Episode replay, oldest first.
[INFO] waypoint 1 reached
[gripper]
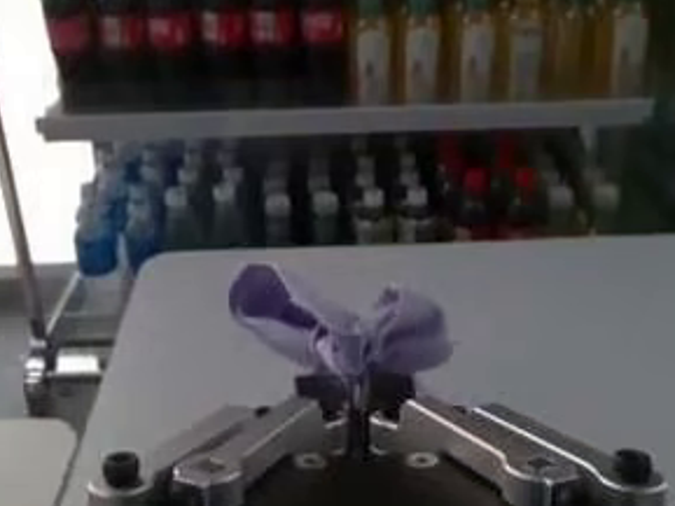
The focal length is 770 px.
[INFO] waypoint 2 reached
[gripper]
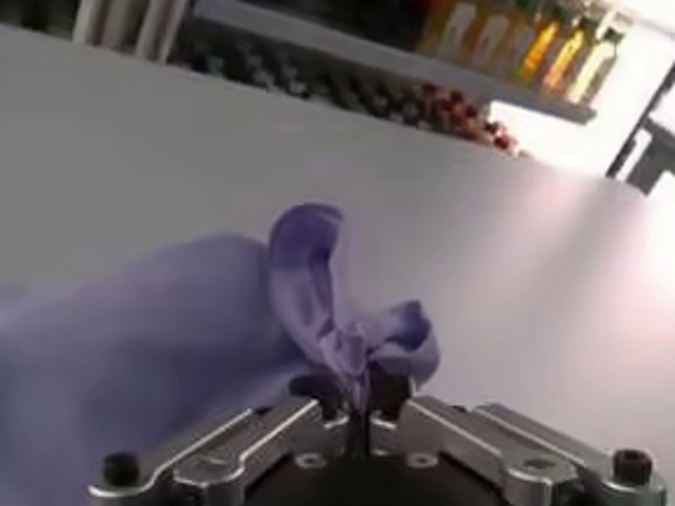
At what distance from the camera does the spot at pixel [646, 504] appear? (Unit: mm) About 165 mm from the camera.
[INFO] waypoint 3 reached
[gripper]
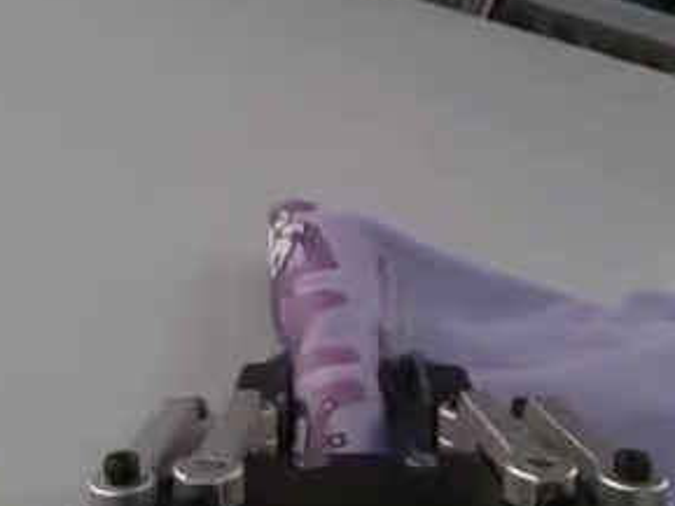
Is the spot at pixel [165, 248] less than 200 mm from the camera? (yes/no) no
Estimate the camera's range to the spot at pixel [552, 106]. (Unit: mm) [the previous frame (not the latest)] 1483 mm from the camera.
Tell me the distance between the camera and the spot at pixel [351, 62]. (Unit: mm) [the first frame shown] That's 1081 mm.
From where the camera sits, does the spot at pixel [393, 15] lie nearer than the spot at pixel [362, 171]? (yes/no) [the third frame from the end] yes
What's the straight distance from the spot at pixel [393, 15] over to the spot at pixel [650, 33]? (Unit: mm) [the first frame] Looks like 378 mm.
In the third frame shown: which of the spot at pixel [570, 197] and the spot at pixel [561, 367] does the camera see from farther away The spot at pixel [570, 197] is deeper.
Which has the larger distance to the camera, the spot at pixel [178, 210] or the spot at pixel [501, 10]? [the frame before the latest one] The spot at pixel [501, 10] sits farther back.
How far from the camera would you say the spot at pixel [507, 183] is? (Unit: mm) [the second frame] Estimated at 733 mm.
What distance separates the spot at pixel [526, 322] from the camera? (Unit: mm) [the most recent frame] Roughly 294 mm.
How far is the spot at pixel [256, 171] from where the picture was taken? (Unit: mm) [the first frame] Close to 1268 mm.
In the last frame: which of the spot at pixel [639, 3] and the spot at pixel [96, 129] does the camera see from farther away The spot at pixel [639, 3], by depth.
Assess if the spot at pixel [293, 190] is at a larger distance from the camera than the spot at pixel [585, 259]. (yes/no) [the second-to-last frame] no
